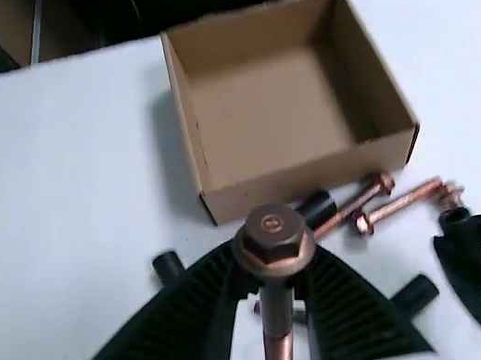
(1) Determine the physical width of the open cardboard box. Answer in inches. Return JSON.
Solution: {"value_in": 6.3}
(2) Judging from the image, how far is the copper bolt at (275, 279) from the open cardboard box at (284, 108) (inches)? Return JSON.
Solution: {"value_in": 10.8}
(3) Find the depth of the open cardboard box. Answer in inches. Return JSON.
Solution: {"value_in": 14.8}
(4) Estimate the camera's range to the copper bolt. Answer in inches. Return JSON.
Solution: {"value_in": 4.6}
